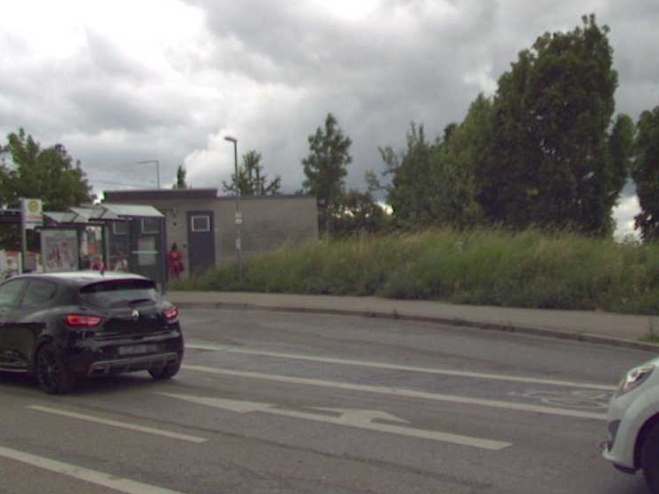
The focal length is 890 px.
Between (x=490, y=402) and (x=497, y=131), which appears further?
(x=497, y=131)

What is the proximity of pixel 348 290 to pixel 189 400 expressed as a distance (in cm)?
1504

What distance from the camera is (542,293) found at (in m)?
19.0

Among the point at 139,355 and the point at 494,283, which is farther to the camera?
the point at 494,283

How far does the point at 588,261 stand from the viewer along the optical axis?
20.2m

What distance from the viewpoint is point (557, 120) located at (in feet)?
106

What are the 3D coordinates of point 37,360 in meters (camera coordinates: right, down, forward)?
(-3.46, 1.32, 10.75)

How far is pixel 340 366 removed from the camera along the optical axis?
12.3m

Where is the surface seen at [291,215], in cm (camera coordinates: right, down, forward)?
(-153, -122, 3664)

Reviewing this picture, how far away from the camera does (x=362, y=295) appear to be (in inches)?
946

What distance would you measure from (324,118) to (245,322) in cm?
1481

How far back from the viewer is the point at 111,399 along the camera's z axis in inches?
402

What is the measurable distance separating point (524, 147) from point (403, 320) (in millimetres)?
16147

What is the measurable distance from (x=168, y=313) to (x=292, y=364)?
7.02 ft

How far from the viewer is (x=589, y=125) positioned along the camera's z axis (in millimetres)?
32163

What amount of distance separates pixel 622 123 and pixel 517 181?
15.7 ft

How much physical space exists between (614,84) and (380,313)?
18394 mm

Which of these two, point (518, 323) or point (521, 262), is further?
point (521, 262)

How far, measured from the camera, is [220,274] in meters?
30.6

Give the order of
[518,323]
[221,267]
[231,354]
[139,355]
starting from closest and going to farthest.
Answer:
[139,355]
[231,354]
[518,323]
[221,267]

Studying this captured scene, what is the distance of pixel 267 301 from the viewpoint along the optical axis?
23908 mm

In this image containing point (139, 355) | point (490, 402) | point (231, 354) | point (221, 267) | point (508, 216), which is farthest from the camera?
point (221, 267)

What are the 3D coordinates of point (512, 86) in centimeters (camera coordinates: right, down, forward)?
(700, -590, 3362)
